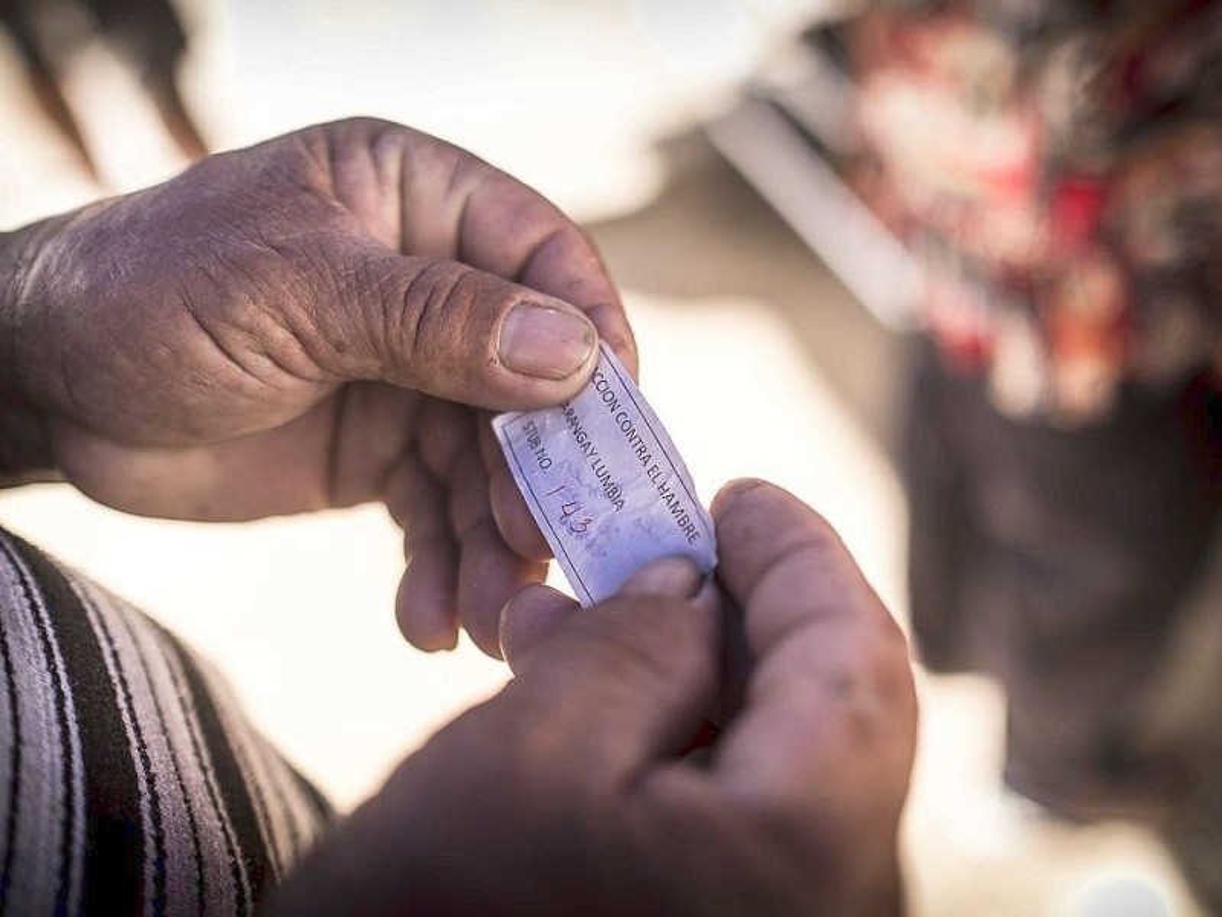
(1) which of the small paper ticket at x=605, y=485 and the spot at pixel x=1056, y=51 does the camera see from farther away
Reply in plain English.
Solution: My answer is the spot at pixel x=1056, y=51.
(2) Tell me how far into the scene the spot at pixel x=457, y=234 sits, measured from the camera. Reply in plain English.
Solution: Around 268mm.
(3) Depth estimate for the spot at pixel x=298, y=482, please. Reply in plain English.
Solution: Around 288mm.
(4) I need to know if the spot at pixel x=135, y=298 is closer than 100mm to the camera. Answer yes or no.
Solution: no
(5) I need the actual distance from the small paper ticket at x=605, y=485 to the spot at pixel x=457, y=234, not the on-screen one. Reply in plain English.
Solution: About 71mm apart.
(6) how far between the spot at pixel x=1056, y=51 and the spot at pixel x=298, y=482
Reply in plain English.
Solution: It comes to 176mm.
